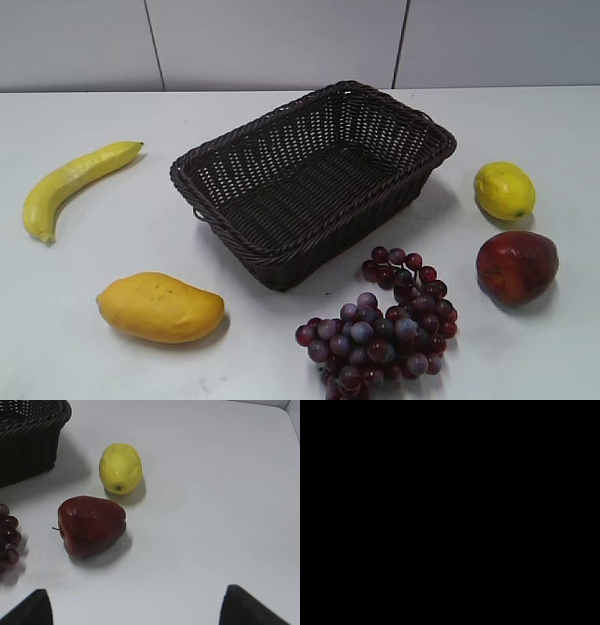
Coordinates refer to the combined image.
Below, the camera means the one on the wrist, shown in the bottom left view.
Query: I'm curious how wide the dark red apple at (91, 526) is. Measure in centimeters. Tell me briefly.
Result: Just about 7.9 cm.
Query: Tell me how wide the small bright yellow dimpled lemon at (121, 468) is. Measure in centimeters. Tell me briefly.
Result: Best guess: 6.0 cm.
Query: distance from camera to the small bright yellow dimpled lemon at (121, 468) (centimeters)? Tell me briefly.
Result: 42.7 cm.
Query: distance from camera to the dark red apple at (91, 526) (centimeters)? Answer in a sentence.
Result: The depth is 36.1 cm.
